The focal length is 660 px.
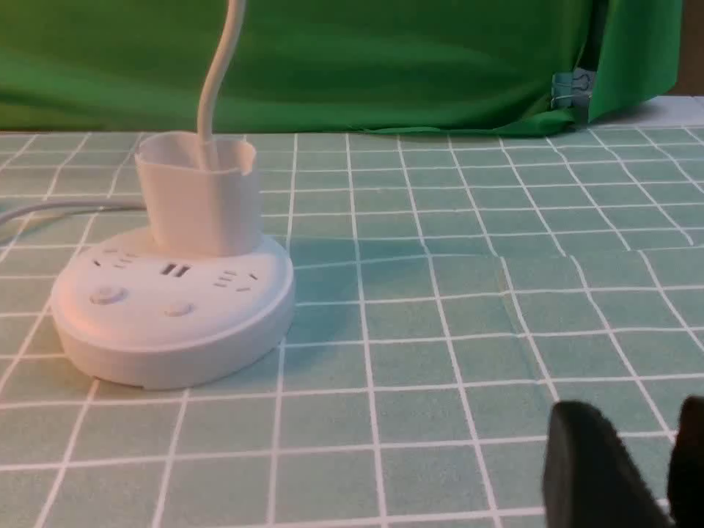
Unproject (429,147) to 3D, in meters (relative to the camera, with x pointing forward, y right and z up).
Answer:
(0.607, 0.071, 0.107)

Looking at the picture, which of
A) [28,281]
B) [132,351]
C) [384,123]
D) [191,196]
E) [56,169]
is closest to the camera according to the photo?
[132,351]

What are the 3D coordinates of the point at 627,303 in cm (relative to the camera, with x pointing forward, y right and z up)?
(40.2, 17.0, -2.5)

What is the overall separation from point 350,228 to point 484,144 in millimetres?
196

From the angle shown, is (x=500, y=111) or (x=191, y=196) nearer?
(x=191, y=196)

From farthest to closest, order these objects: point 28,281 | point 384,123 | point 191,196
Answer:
point 384,123, point 28,281, point 191,196

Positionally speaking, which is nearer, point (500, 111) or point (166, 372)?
point (166, 372)

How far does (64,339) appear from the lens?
351mm

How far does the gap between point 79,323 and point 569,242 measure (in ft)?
1.041

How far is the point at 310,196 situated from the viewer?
0.526m

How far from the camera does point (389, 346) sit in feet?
1.226

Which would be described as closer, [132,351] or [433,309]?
[132,351]

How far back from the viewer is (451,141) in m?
0.616

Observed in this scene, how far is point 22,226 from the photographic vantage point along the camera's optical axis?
1.602ft

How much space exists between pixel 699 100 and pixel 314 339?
0.560 metres

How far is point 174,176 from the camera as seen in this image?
0.371 metres

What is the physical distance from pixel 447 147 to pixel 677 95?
0.307 meters

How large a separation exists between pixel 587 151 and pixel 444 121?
13.3 centimetres

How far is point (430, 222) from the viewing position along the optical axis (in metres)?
0.490

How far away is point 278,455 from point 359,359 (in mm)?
75

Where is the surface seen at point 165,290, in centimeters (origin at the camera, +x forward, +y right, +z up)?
(36.7, -10.0, -1.5)

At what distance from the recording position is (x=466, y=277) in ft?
1.409

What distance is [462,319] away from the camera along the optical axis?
0.392 meters
